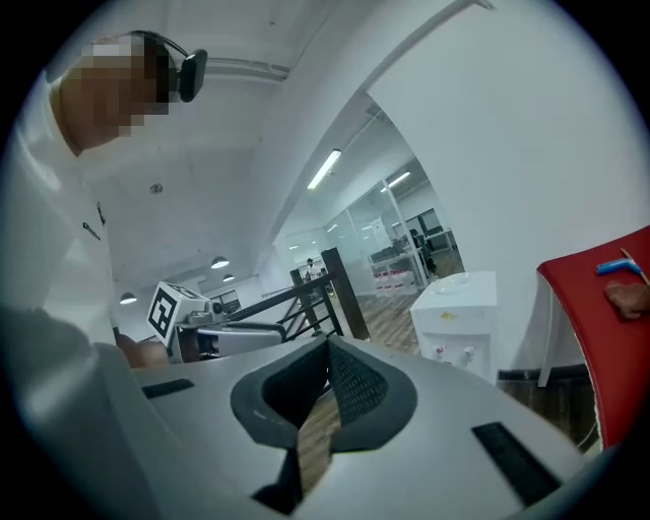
| farther from camera (the dispenser near 456,316 vs point 254,312) | point 254,312 |
| 3D distance between point 273,128 and the dispenser near 456,316 | 268 cm |
| point 254,312 → point 431,333 length | 126 cm |
| point 347,124 camera depth | 104 cm |
| point 395,214 to point 293,273 straight line | 233 cm |
| camera range to point 273,128 | 168 cm |
| point 293,273 z distance from camera | 289 cm |
